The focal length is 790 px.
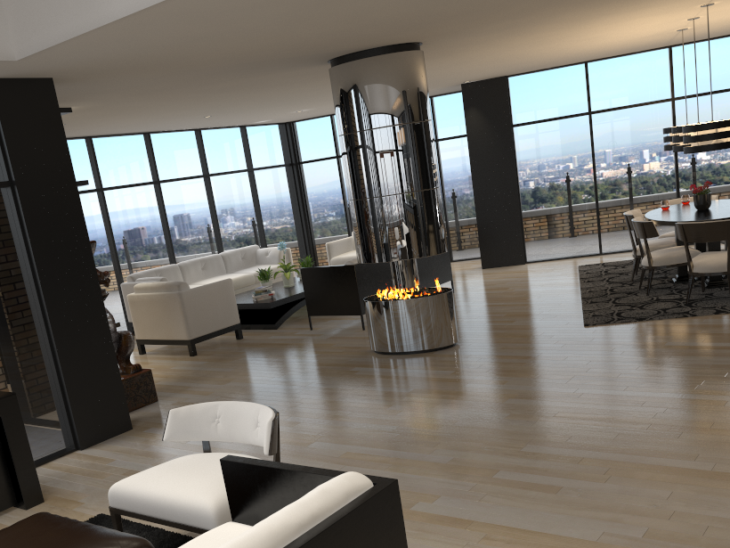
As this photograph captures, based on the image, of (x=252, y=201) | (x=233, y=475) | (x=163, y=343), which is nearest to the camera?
(x=233, y=475)

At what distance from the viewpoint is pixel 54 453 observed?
19.0ft

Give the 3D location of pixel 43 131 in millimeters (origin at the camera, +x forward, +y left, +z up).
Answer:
(5826, 2343, 1028)

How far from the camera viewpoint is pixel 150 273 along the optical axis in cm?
1105

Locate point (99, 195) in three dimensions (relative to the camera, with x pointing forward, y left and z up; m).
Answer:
(10.87, 3.64, 1.06)

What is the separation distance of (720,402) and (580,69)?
761 centimetres

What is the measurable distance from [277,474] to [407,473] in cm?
184

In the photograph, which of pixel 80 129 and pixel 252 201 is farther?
pixel 252 201

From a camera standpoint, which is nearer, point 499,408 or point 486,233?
point 499,408

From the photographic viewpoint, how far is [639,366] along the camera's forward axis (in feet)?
19.4

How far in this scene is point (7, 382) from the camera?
18.2ft

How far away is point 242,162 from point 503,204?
4.29 m

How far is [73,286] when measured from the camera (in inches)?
233

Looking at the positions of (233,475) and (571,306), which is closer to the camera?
(233,475)

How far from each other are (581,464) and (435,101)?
9.80 m

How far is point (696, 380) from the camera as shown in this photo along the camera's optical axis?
5.42m

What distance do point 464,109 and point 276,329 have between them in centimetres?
456

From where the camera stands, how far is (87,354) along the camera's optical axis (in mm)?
5980

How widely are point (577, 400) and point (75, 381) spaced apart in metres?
3.69

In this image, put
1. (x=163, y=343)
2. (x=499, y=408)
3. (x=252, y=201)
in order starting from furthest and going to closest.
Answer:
(x=252, y=201) > (x=163, y=343) > (x=499, y=408)

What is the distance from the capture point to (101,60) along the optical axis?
18.2 feet

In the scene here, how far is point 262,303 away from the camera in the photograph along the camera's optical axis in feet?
31.9

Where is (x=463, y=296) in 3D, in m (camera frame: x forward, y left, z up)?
(10.10, -1.26, -0.29)
